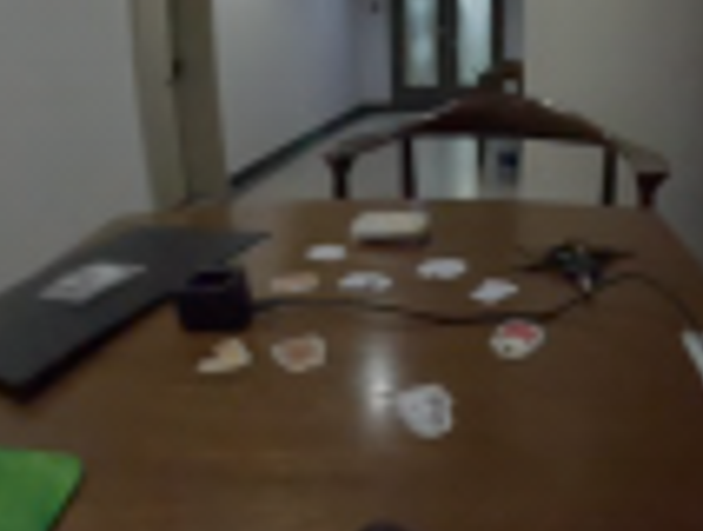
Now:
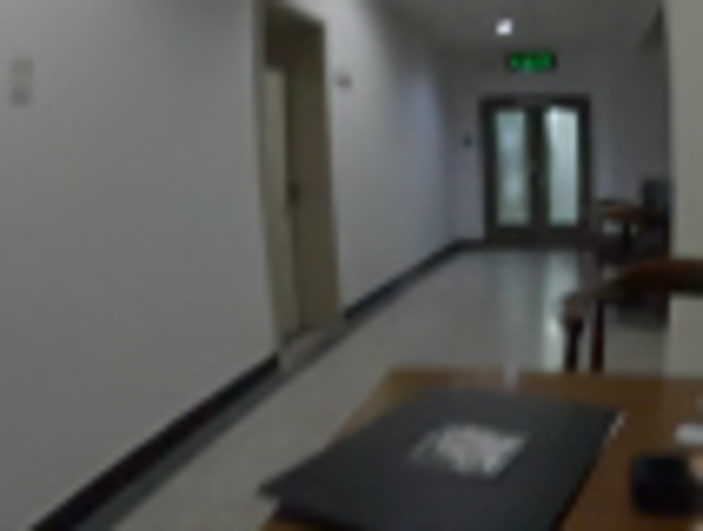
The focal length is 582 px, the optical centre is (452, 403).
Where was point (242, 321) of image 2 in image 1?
[115, 197]
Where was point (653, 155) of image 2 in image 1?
hidden
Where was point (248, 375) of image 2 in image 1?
hidden
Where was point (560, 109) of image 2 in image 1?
out of view
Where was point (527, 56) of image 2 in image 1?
out of view
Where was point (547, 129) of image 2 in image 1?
out of view
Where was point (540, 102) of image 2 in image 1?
out of view
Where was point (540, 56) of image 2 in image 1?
out of view
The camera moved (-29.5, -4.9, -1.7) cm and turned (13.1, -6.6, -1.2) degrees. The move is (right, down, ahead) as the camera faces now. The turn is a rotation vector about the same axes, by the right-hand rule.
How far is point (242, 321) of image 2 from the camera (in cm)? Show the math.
In image 1: (115, 197)
Lens distortion: too large to triangulate
Estimated depth: about 266.8 cm
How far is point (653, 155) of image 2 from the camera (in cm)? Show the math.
In image 1: hidden, so can't triangulate
Estimated depth: about 587.6 cm
